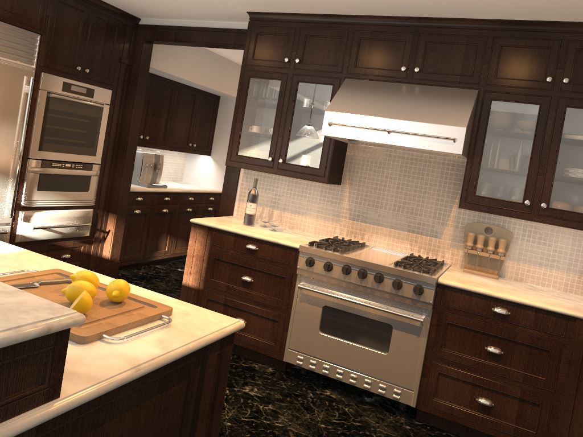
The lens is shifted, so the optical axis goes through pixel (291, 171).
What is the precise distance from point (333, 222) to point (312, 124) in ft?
2.63

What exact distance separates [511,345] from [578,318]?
0.39 metres

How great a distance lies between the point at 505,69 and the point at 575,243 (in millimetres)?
1231

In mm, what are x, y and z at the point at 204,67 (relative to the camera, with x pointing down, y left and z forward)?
(-1214, 1023, 5920)

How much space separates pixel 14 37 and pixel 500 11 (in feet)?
11.4

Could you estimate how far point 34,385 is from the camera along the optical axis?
0.99 metres

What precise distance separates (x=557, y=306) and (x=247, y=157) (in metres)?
2.35

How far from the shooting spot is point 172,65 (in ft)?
17.7

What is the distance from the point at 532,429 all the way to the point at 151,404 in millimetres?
2408

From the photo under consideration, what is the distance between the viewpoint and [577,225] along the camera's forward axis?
3037 mm

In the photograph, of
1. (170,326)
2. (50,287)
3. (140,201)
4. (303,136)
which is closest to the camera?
(170,326)

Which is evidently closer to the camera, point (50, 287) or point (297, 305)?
point (50, 287)

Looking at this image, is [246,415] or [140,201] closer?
[246,415]

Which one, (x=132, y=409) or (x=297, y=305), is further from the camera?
(x=297, y=305)

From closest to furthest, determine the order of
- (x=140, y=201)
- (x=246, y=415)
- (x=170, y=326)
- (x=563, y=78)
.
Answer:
(x=170, y=326) → (x=246, y=415) → (x=563, y=78) → (x=140, y=201)

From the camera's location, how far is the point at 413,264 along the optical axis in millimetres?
3330

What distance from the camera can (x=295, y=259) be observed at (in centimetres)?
346

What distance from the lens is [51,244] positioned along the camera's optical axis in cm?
441

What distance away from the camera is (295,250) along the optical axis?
3465mm

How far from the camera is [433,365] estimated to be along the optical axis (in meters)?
3.05

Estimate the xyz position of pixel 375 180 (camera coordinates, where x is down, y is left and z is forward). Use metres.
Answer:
(0.07, -0.65, 3.87)

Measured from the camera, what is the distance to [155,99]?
18.7ft

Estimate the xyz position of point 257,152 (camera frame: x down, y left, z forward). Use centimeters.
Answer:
(-14, 27, 398)
